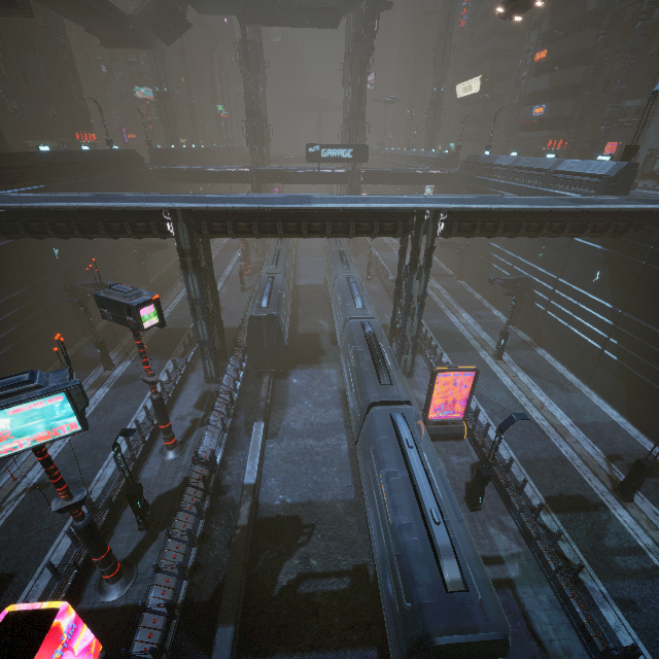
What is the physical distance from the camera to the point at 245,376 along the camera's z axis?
24.6 m

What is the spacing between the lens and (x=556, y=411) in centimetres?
2134

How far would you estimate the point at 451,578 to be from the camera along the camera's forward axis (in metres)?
8.53

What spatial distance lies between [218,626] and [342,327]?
1982 cm

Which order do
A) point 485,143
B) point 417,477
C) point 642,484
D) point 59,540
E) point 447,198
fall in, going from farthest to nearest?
1. point 485,143
2. point 447,198
3. point 642,484
4. point 59,540
5. point 417,477

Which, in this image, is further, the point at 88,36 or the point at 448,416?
the point at 88,36

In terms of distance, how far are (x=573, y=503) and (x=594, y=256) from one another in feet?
53.6

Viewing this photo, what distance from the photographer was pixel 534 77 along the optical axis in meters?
41.8

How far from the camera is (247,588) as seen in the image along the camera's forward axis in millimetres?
13547

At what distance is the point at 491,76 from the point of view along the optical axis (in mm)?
57281

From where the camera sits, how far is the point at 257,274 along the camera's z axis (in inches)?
1693

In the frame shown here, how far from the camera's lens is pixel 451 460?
58.6ft

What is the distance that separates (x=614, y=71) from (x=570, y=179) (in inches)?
823

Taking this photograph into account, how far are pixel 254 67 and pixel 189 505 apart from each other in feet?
179

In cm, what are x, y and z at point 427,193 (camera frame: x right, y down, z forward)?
(1557, -2160, 5216)

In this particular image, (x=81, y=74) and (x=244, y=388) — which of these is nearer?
(x=244, y=388)

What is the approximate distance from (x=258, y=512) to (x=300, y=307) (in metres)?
23.7

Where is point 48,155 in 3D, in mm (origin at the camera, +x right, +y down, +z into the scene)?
(-22300, -13789, 26188)

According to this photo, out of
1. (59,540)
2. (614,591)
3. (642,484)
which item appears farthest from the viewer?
(642,484)

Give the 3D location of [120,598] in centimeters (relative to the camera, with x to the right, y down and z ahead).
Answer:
(-777, 1004, 1228)

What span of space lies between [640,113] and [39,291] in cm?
5597

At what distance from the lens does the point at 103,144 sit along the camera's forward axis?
74.6 metres

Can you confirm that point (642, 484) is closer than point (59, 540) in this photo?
No
